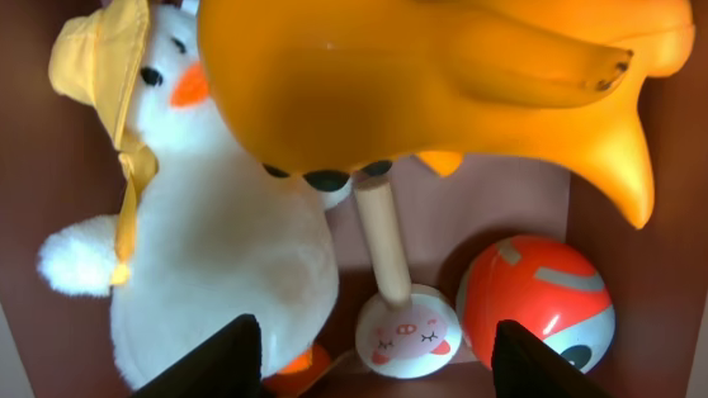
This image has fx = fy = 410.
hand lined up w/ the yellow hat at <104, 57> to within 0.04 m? Nope
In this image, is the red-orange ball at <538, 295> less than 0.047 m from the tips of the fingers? Nope
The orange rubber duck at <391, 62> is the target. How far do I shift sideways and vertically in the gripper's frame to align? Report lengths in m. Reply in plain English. Go 0.004 m right and 0.056 m up.
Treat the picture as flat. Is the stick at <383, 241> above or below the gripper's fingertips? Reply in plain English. In the picture, the stick at <383, 241> is above the gripper's fingertips.
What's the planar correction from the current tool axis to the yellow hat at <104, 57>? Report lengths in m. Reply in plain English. The sideways and vertical offset from the gripper's axis to the yellow hat at <104, 57> is 0.078 m left and 0.055 m up.
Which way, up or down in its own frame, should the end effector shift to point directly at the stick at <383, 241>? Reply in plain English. For pointing at the stick at <383, 241>, the required vertical shift in gripper coordinates is down.
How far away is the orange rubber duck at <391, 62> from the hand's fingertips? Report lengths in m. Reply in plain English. 0.064 m away.
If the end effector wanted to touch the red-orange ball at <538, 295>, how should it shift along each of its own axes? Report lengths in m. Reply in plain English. It's 0.057 m right, 0.026 m down and 0.044 m forward in the gripper's frame.
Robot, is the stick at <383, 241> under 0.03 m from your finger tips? Nope
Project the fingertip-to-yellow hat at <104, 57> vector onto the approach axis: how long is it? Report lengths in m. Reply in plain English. 0.050 m.
